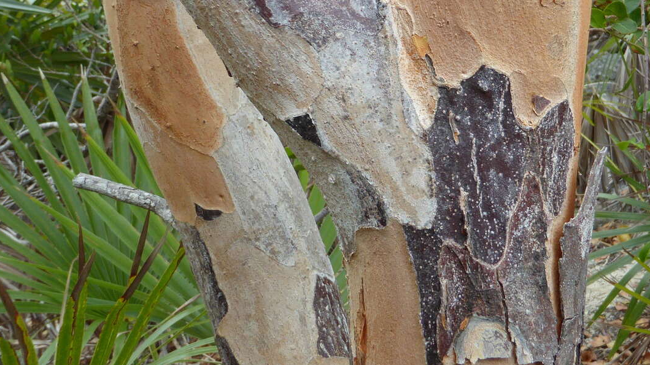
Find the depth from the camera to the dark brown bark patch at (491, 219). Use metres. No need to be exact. Looking through the camera, the dark brown bark patch at (491, 219) is about 0.53 m away.
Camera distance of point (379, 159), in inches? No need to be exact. The z-distance from the camera to point (379, 159) is 21 in.
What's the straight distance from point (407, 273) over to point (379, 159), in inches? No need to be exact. The distance from point (407, 273) to point (379, 159) is 3 in.
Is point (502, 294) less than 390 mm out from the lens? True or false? false
